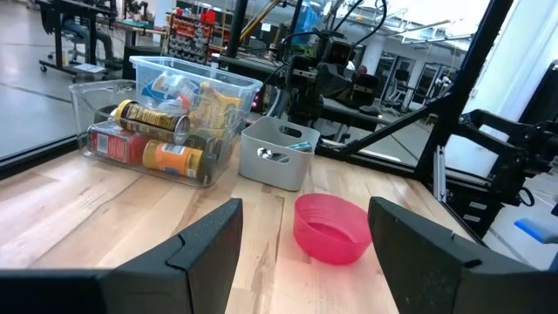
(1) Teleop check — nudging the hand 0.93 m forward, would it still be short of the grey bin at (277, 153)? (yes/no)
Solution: no
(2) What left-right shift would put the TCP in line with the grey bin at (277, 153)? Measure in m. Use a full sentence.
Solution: The left-right offset of the grey bin at (277, 153) with respect to the end effector is 0.019 m left.
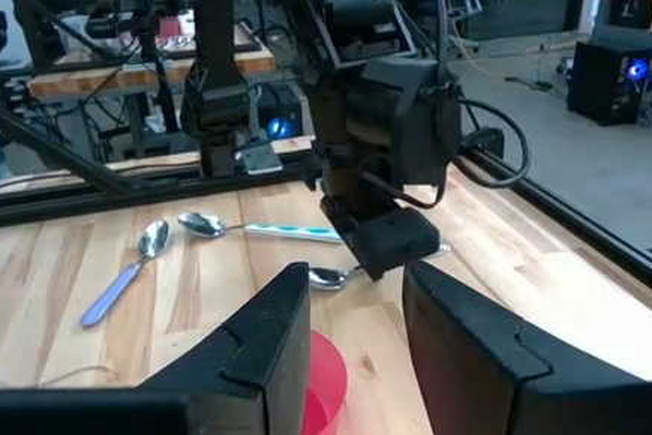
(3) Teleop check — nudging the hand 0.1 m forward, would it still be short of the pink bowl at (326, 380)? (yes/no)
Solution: yes
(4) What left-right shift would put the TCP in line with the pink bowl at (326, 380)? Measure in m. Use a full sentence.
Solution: The left-right offset of the pink bowl at (326, 380) with respect to the end effector is 0.007 m left.
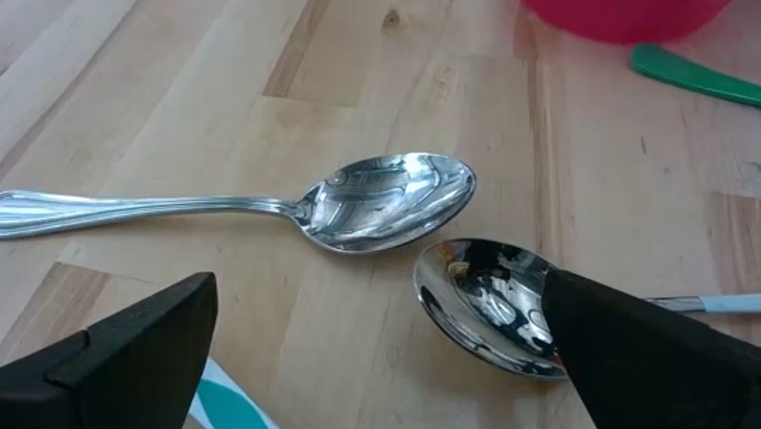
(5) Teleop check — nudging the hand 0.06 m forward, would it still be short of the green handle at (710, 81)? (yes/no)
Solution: yes
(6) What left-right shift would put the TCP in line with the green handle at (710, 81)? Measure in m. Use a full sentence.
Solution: The left-right offset of the green handle at (710, 81) with respect to the end effector is 0.152 m right.
